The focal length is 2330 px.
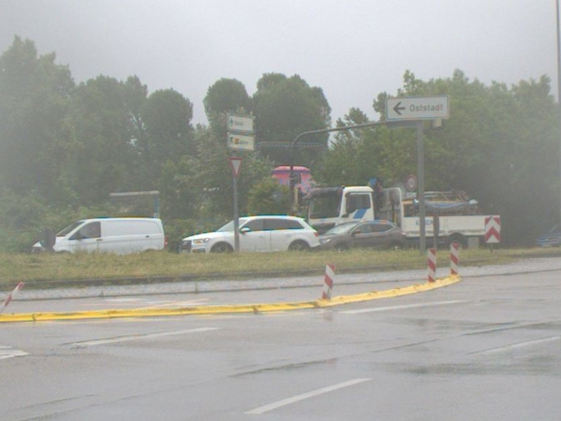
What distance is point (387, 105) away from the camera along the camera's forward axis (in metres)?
45.8

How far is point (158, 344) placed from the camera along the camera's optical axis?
77.2ft

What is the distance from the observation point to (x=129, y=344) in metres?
23.3

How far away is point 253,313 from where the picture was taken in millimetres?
28974

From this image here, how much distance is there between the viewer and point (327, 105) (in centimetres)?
4588

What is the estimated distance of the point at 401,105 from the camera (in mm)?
45498

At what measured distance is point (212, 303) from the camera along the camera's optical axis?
3113 centimetres

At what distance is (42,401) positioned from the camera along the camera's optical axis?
673 inches

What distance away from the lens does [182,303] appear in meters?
31.1

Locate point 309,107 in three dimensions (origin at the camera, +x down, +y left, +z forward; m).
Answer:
(-2.00, -0.57, 45.73)
